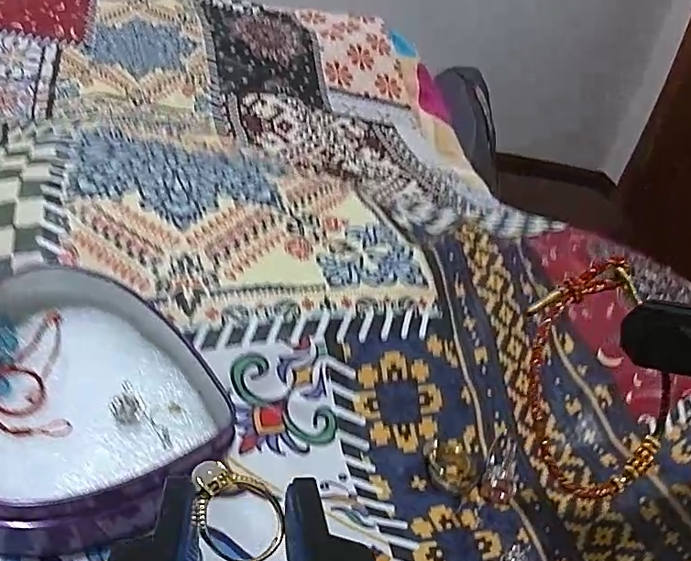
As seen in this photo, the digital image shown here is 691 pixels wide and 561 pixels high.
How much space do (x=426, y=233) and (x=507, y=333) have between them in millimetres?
71

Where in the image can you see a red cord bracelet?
(19, 379)

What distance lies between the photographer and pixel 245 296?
23.1 cm

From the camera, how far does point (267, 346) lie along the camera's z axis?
225 millimetres

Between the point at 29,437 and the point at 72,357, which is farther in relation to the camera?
the point at 72,357

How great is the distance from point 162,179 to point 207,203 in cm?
2.8

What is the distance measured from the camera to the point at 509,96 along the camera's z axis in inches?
71.71

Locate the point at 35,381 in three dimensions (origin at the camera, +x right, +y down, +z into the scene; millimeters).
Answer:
(-101, 32, 162)

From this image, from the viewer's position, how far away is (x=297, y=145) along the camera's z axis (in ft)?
1.90

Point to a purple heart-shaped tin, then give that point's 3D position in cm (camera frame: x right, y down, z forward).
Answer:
(79, 508), at (-7.1, 6.1, 13.0)

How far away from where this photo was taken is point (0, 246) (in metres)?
0.21

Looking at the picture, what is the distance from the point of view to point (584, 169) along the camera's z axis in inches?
85.24

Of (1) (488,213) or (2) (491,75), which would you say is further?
(2) (491,75)

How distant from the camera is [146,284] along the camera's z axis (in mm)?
225

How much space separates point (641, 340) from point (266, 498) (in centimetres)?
13.4

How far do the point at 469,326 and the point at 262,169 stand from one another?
14.4 centimetres

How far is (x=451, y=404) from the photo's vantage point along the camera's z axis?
0.25m

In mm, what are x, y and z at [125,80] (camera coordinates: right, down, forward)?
(-220, -216, 532)

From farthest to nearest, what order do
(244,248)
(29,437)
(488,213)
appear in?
(488,213) → (244,248) → (29,437)

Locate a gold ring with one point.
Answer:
(239, 522)
